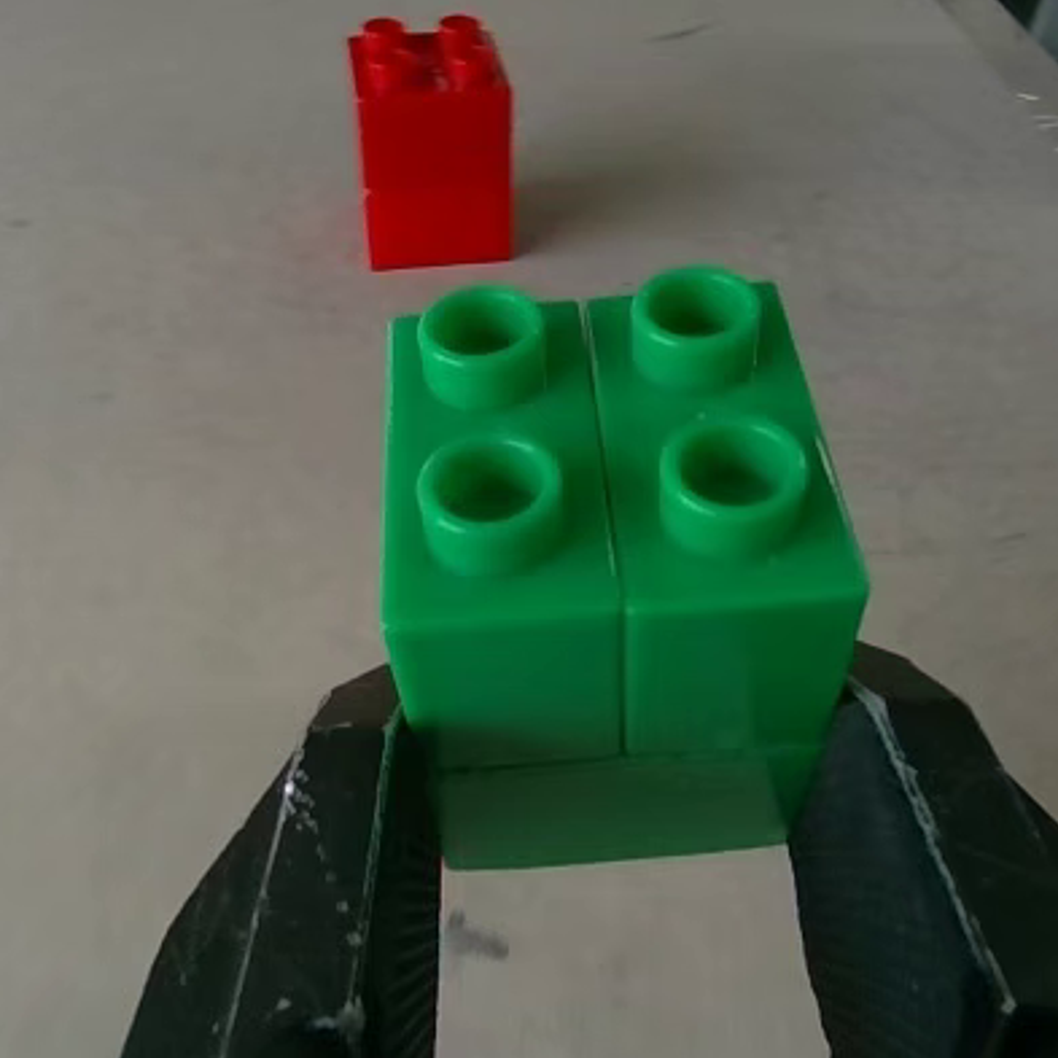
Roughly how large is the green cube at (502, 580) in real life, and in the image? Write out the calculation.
True size ≈ 3.8 cm
Endpoints: (502, 289), (502, 763)
Apparent size = 763 - 289 = 474 px
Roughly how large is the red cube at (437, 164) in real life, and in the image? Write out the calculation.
True size ≈ 4.4 cm
Endpoints: (427, 34), (445, 263)
Apparent size = √((445 - 427)² + (263 - 34)²) = 230 px
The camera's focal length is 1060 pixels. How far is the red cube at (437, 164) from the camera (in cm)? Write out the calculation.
Distance = focal length · true size / apparent size = 1060 · 4.4 / 230 = 20.3 cm
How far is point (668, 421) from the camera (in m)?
0.08
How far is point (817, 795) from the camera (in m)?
0.09
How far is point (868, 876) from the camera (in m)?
0.07
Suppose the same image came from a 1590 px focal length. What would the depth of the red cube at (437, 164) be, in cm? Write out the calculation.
Distance = focal length · true size / apparent size = 1590 · 4.4 / 230 = 30.4 cm
